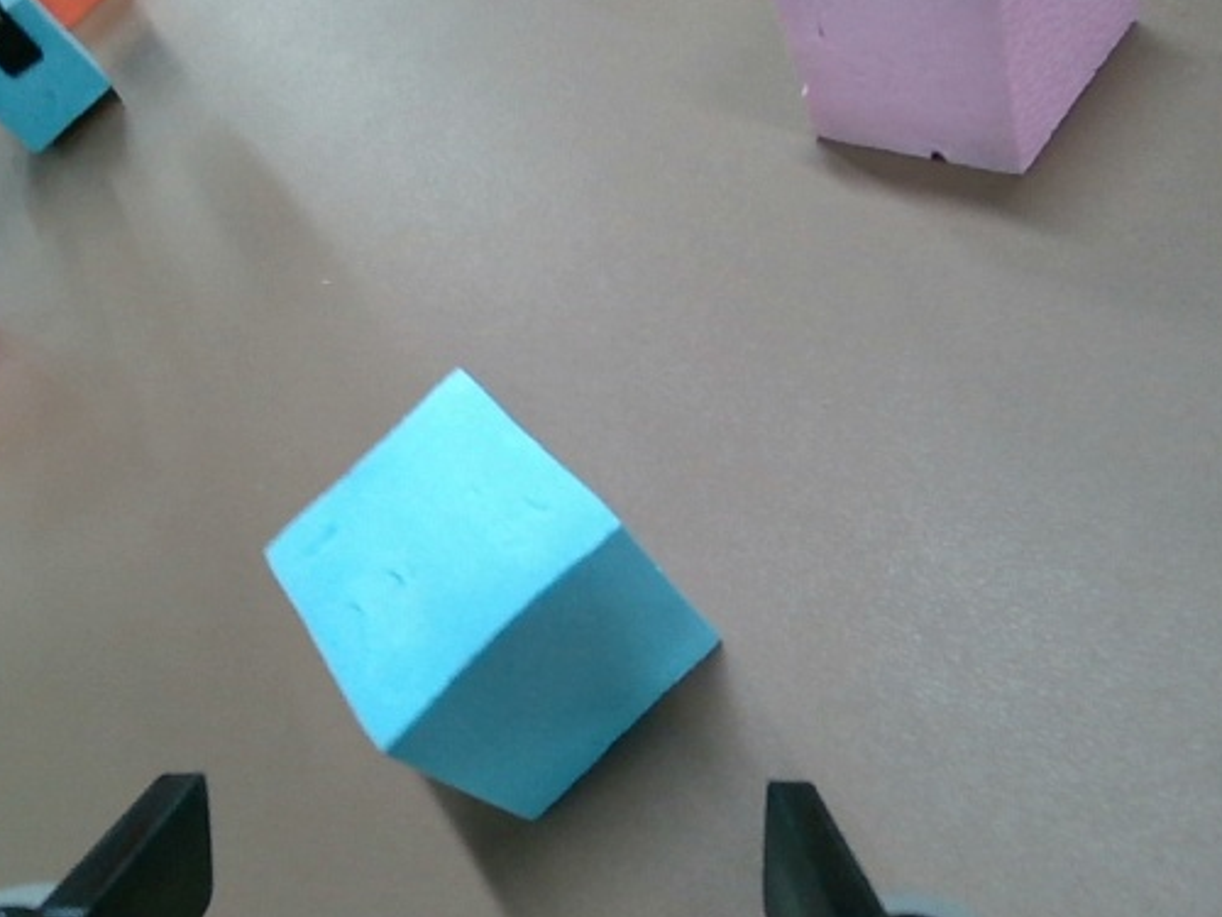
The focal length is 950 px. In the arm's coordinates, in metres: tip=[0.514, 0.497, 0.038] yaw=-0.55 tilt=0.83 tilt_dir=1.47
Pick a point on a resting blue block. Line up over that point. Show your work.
Resting blue block: at (494, 629)
Spot straight below the gripper: (613, 858)
Error right in the image ≈ 0.004 m
Error up in the image ≈ 0.027 m
Image right, in the arm's axes = (cos(yaw), sin(yaw)) = (cos(-0.55), sin(-0.55)) = (0.853, -0.523)
Image up, in the arm's axes = (-sin(yaw), cos(yaw)) = (0.523, 0.853)
Move = error right × image right + error up × image up = 0.004 × (0.853, -0.523) + 0.027 × (0.523, 0.853) = (0.018, 0.021) m
New position = tip + move = (0.514, 0.497) + (0.018, 0.021) = (0.532, 0.518) m
Distance to move = √(0.018² + 0.021²) = 0.028 m
Lined up already (within 0.02 m)? 0.028 ≥ 0.02, so no
